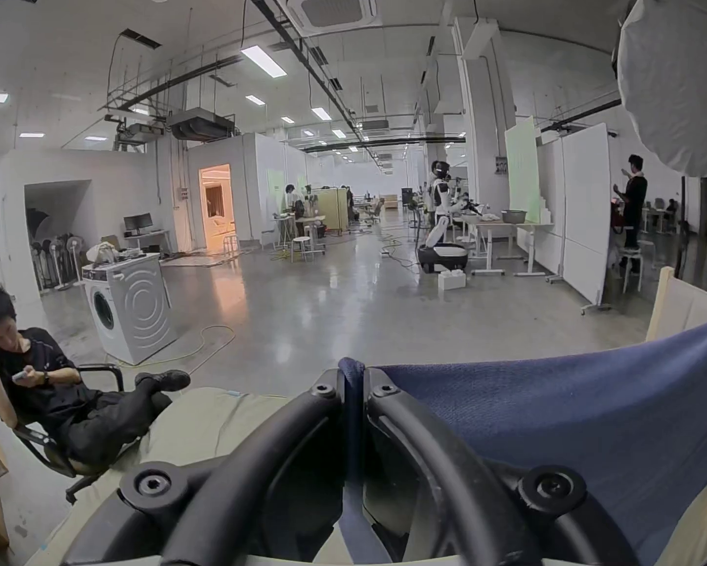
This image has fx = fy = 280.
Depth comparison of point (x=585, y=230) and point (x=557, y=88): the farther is point (x=557, y=88).
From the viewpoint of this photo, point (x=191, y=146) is five hundred seventy-one centimetres away.
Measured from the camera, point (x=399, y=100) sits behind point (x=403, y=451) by five hundred ninety-one centimetres.
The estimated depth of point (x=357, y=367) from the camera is eleven centimetres.
